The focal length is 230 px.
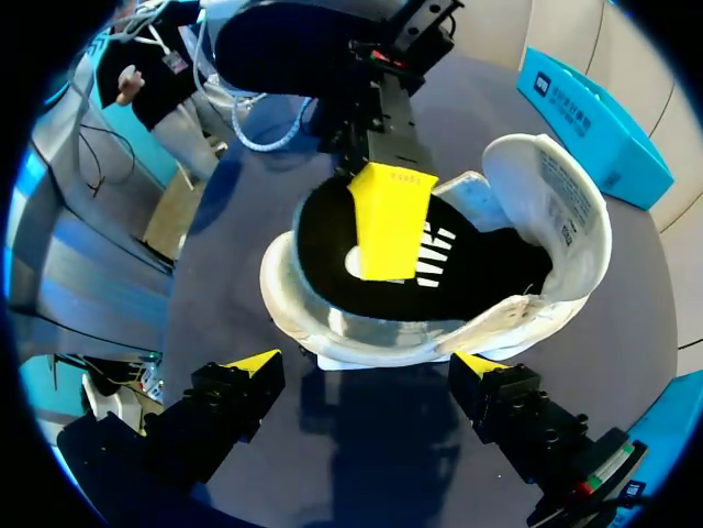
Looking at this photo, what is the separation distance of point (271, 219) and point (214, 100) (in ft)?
3.04

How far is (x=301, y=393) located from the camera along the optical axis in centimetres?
18.0

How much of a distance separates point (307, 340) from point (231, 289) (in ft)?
0.55

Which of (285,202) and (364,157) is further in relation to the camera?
(285,202)

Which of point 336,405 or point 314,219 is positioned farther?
point 336,405

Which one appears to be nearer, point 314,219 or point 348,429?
point 314,219

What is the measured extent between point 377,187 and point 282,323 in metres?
0.07

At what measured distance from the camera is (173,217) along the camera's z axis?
4.373 ft

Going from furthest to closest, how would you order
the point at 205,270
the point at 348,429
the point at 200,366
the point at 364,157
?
the point at 205,270, the point at 200,366, the point at 348,429, the point at 364,157

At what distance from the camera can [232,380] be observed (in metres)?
0.07

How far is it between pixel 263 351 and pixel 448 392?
17.3cm

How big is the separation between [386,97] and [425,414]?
0.705 feet

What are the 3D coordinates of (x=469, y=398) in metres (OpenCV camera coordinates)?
(0.043, 0.053, 0.079)

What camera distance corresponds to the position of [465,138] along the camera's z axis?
277 mm

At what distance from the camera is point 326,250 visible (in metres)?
0.08

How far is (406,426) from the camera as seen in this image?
6.41 inches

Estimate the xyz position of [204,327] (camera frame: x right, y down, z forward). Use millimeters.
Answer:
(-182, 64, 209)

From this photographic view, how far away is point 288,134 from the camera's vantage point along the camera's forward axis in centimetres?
29.6

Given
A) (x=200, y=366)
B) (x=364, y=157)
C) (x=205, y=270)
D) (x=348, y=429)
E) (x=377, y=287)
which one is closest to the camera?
(x=364, y=157)

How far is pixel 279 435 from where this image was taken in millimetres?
165

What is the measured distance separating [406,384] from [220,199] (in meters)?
0.33

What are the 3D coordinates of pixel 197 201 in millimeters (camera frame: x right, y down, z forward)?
(-1279, -519, 1343)

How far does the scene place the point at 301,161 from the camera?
281 mm
